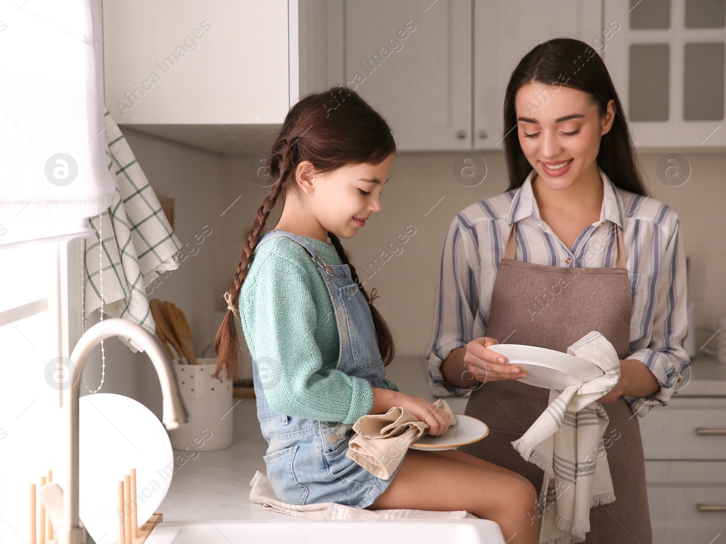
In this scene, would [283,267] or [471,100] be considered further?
[471,100]

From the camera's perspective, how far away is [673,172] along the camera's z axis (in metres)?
2.35

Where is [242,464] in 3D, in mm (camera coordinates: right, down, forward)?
(-230, 366, 1267)

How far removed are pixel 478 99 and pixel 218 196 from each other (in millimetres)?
916

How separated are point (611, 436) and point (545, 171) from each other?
19.4 inches

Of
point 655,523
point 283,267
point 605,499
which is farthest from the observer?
point 655,523

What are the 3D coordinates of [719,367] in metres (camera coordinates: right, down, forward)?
(1.16, 0.31, 2.16)

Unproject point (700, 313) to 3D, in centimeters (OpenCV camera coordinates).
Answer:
(122, 15, 240)

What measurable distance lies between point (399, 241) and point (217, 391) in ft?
3.91

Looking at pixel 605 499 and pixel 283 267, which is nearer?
pixel 283 267

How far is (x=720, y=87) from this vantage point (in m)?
2.10

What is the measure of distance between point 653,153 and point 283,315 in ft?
6.15

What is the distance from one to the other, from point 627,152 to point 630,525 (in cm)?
69

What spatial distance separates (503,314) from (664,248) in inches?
12.5

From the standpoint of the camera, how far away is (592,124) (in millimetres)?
1173

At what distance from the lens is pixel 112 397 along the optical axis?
0.92m

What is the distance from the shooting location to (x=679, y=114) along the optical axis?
6.94ft

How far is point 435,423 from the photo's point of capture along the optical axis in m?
0.86

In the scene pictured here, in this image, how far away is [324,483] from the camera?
895mm

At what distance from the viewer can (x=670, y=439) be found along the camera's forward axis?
6.63 ft

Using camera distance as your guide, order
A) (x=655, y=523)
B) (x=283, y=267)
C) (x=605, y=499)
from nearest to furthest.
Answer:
(x=283, y=267), (x=605, y=499), (x=655, y=523)

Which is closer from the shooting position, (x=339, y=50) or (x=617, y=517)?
(x=617, y=517)

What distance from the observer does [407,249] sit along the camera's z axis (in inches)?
95.2
